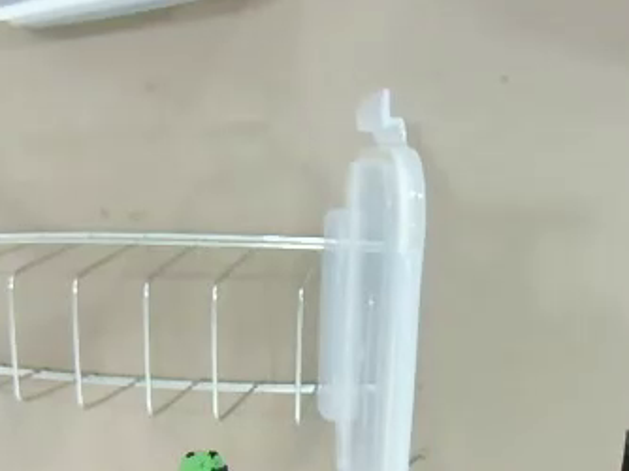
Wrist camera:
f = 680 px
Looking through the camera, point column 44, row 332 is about 17.0 in away.
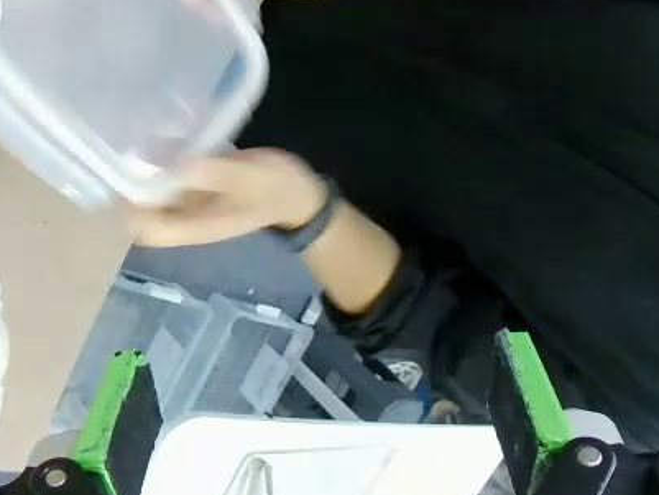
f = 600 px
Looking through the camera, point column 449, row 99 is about 19.2 in away.
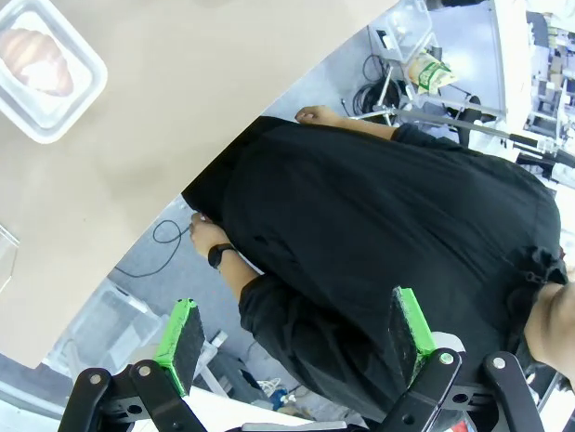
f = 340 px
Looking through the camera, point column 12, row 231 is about 15.2 in away.
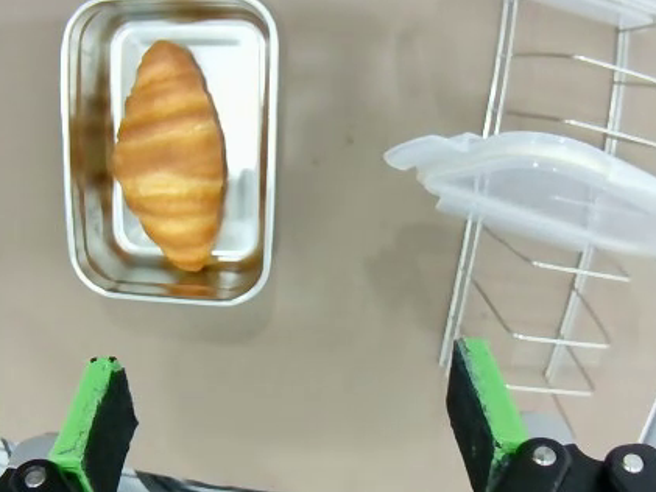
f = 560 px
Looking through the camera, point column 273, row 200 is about 13.5 in away.
